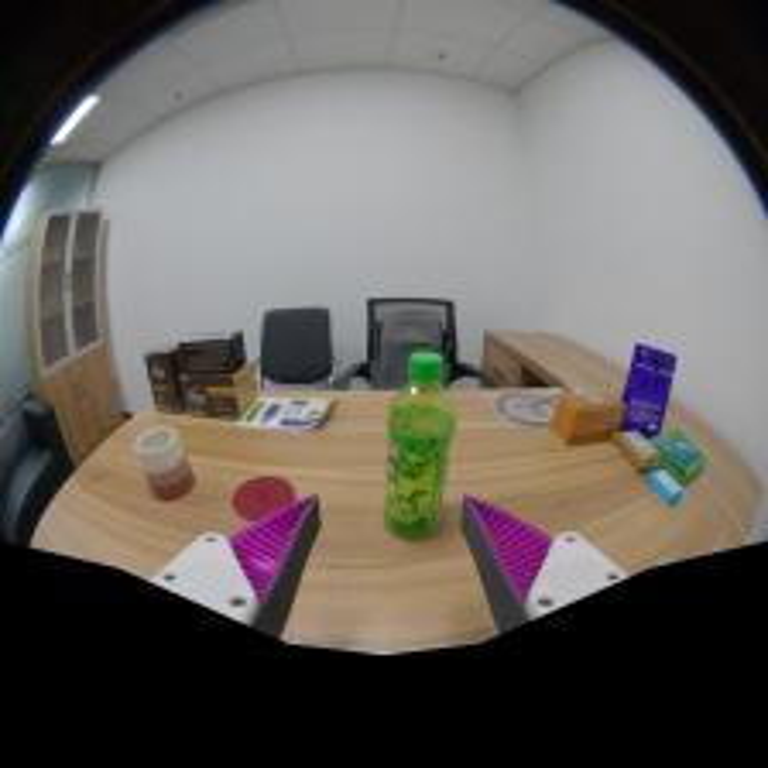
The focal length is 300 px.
(1) I want to know how far the green cap near 426,365 is from the camera. A rough figure will do.
Solution: 242 mm.
(2) what depth is the green bottle near 416,450 at
A rough figure will do.
Solution: 252 mm.
(3) how wide is the green bottle near 416,450, more than 80 mm? Reply YES or NO.
Solution: NO.
(4) From where this photo was taken, how far away is the worktop near 361,591? A rough figure will do.
Solution: 234 mm.
